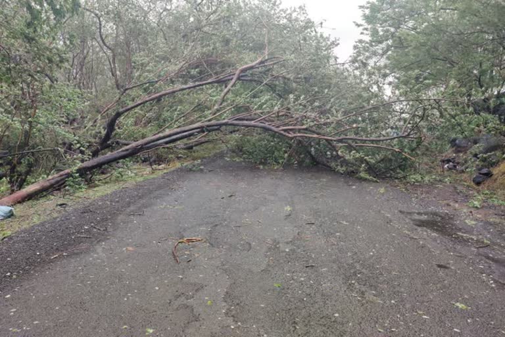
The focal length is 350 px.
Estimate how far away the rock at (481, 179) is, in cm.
689.5
